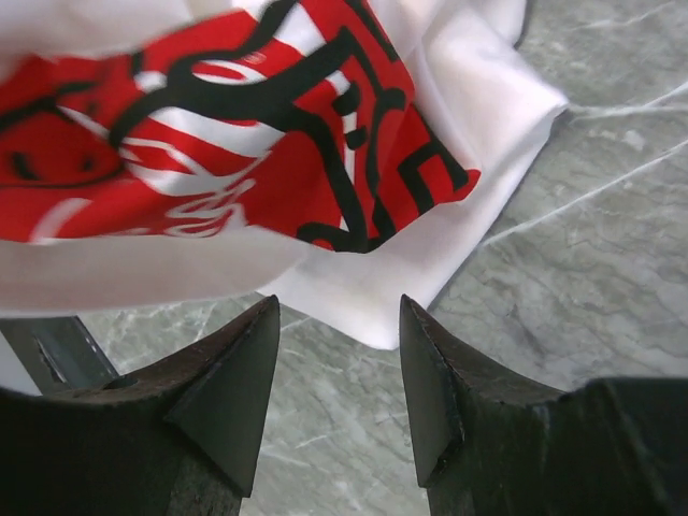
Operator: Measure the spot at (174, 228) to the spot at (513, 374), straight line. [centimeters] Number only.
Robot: 10.0
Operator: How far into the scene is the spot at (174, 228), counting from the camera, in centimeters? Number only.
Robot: 12.6
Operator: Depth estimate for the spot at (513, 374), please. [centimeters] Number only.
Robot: 8.2
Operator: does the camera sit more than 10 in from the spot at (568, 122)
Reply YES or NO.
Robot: NO.
